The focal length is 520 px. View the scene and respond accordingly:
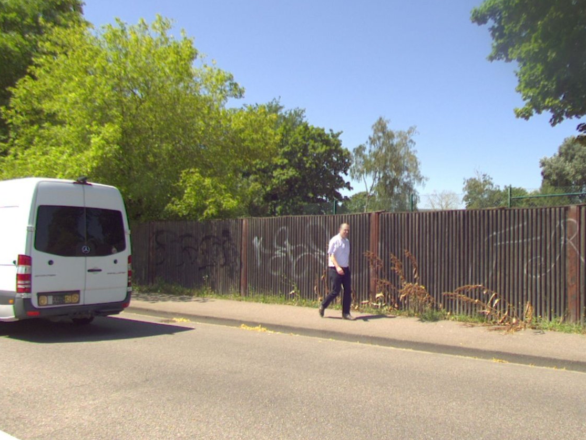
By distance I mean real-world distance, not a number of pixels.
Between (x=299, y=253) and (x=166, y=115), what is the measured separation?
664 centimetres

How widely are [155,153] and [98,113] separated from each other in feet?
6.03

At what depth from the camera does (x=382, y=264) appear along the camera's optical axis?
1071cm

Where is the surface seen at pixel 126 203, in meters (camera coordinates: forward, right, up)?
(8.81, -2.70, 0.26)

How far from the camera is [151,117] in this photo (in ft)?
56.9

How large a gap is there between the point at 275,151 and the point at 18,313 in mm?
13400

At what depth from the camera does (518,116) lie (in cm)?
1472

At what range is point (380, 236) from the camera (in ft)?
36.4

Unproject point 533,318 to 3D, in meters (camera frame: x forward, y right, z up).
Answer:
(8.19, 3.89, -1.55)

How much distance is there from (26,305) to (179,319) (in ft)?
11.7

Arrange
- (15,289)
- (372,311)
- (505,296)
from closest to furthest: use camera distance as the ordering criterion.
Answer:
(15,289)
(505,296)
(372,311)

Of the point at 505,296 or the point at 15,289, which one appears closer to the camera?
the point at 15,289

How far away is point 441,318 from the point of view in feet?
31.5

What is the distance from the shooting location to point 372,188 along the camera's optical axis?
253 feet

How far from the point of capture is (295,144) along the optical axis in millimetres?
64987

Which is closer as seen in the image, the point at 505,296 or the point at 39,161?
the point at 505,296

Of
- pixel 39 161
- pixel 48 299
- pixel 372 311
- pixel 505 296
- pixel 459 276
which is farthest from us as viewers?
pixel 39 161

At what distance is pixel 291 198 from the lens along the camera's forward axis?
63.5m

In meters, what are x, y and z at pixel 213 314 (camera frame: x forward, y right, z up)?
(11.01, -1.62, -1.91)

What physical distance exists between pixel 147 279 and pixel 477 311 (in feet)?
19.4

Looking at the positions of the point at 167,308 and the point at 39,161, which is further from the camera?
the point at 39,161

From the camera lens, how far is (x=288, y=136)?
66570 mm

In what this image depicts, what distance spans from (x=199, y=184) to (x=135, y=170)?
2188mm
